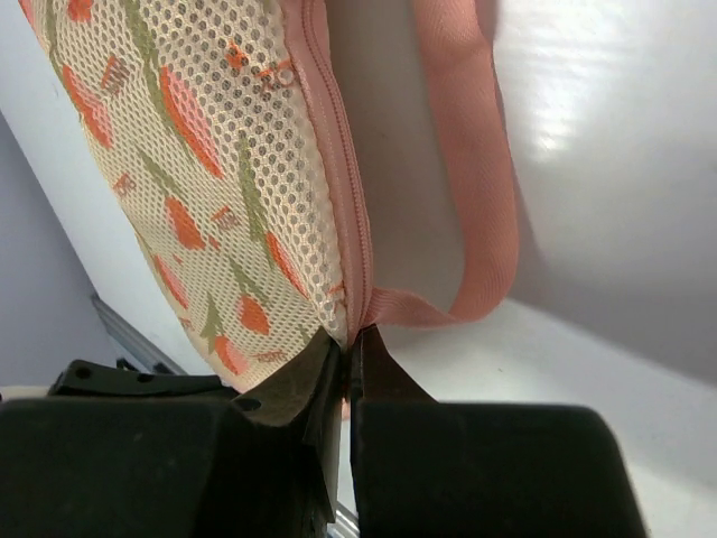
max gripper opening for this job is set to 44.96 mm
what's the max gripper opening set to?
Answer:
44.96 mm
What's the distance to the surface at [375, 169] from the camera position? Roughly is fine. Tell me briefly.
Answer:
16cm.
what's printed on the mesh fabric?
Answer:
reddish-orange tulip-like flowers with green stems
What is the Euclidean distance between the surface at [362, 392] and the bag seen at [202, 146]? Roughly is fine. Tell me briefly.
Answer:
Around 10cm, point to point.
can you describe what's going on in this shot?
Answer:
a black gripper is pinching the edge of a patterned mesh pouch with a zipper and a looped strap. it's all over a smooth, shiny white surface with some soft shadows and reflections.
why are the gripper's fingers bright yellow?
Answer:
they aren't, they're black
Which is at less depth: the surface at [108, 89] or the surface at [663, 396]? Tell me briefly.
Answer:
the surface at [663, 396]
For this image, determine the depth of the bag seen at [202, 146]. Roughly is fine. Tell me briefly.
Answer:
It's about 14cm away.
